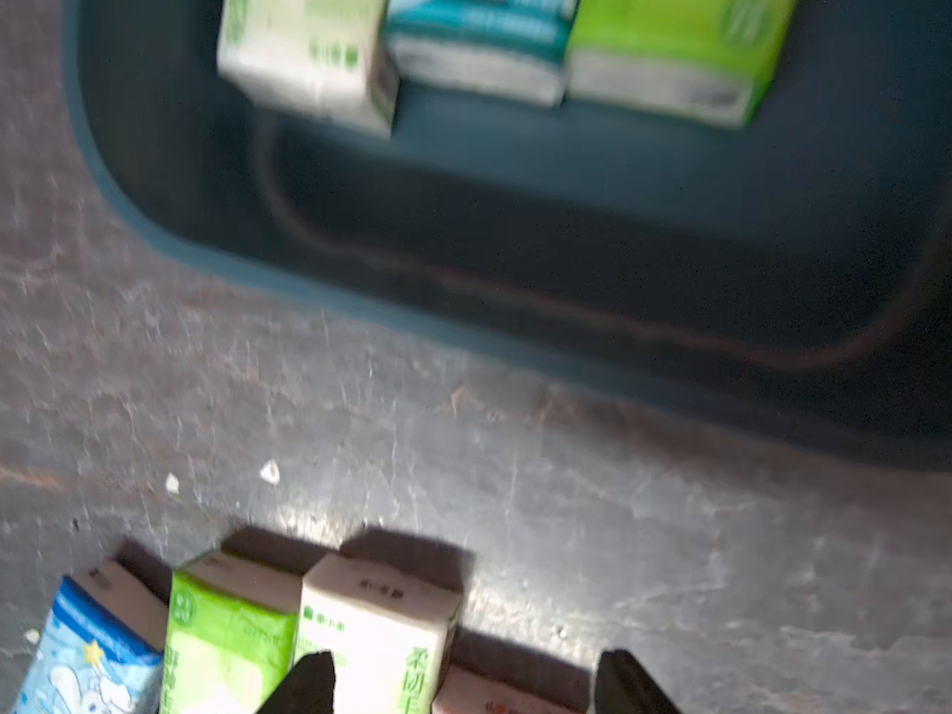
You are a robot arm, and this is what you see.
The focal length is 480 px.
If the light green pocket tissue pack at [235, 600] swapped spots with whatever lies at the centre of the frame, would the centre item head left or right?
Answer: left
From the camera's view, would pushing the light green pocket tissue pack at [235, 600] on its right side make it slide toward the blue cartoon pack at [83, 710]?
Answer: yes
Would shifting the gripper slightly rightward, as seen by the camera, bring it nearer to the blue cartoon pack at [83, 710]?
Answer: no
